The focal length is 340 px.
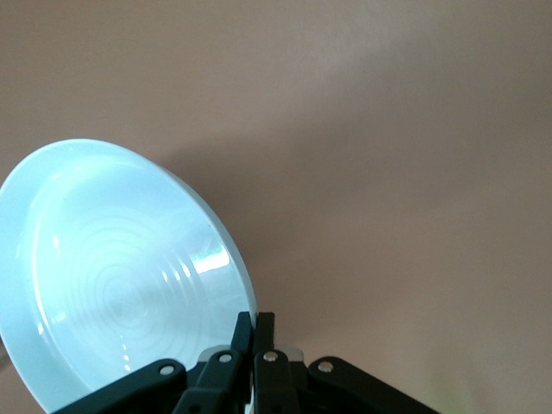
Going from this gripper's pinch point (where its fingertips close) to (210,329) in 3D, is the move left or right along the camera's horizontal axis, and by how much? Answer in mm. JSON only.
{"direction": "left", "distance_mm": 25}

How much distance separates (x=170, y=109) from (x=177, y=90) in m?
0.024

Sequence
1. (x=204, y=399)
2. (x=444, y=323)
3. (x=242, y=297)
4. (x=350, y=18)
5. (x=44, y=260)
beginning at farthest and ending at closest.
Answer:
(x=444, y=323) > (x=350, y=18) > (x=44, y=260) > (x=242, y=297) > (x=204, y=399)

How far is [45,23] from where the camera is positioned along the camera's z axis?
383mm

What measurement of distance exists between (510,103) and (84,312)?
1.492 ft

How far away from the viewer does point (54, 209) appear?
7.22 inches

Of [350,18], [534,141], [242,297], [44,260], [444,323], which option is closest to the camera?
[242,297]

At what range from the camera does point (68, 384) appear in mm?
197

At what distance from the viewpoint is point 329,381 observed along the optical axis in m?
0.101

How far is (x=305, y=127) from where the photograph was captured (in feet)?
1.309

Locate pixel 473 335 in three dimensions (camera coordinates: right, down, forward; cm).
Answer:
(28.0, 18.2, 47.4)

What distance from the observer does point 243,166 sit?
42.0 cm

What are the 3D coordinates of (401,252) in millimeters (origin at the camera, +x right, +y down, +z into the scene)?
(163, 58, 441)

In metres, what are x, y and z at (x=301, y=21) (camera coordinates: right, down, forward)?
(0.026, -0.206, 0.364)

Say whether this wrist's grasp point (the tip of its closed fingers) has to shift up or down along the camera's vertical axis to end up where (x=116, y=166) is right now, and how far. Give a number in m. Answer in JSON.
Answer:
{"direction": "up", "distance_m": 0.081}

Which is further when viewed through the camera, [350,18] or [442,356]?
[442,356]

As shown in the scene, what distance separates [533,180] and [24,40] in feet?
2.066

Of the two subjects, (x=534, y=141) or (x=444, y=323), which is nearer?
(x=534, y=141)

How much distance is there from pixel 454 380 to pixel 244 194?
0.424 meters

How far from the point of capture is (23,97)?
41.2 cm

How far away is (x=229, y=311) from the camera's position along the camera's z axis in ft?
0.547

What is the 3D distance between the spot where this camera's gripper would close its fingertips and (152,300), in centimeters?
6.2

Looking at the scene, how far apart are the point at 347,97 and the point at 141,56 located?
244 millimetres

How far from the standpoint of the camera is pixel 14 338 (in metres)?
0.191

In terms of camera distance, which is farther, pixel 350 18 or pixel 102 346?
pixel 350 18

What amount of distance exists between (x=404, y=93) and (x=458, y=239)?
0.199 metres

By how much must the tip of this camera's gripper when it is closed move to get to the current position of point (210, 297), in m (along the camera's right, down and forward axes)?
(-0.024, -0.014, 0.007)
